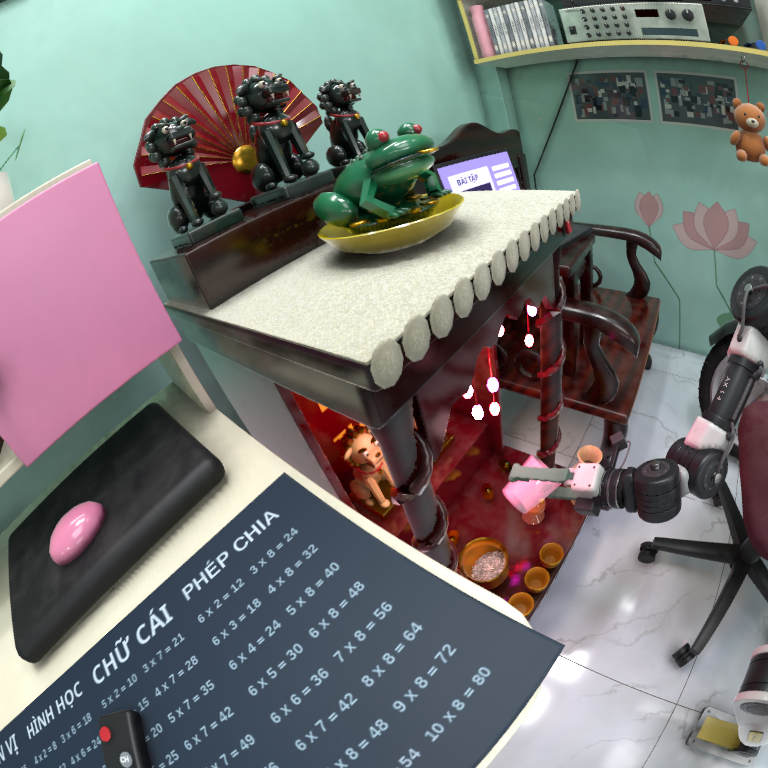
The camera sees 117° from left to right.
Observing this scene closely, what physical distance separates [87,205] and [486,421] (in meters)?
0.98

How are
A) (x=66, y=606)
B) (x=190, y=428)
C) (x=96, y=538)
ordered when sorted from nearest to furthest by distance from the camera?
(x=66, y=606) < (x=96, y=538) < (x=190, y=428)

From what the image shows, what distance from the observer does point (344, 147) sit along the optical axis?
1.909 feet

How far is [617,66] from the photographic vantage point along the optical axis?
2.718 ft

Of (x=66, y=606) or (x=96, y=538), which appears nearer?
(x=66, y=606)

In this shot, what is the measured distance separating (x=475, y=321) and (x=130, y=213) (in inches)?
25.64

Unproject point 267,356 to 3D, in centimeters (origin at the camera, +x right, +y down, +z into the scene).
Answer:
(-11.8, -2.8, 36.8)

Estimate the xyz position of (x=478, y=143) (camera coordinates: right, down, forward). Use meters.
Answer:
(0.292, -0.744, 0.975)

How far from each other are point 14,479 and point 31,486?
1.61 inches

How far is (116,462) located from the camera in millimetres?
393

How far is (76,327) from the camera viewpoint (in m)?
0.29

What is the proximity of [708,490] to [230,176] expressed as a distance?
0.91m

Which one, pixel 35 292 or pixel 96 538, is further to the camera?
pixel 96 538

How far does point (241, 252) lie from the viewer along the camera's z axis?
0.42m

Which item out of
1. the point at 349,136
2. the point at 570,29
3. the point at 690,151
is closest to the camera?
the point at 349,136

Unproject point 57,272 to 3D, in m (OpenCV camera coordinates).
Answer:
(-0.322, -0.110, 0.261)

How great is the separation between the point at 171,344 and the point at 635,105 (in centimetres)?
160.3

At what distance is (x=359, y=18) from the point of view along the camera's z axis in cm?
72.2

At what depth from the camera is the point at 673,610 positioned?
0.64 m

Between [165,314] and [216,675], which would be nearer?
[216,675]

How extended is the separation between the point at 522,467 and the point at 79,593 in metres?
0.66

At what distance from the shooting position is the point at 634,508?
1.497 feet

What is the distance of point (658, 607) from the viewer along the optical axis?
664mm
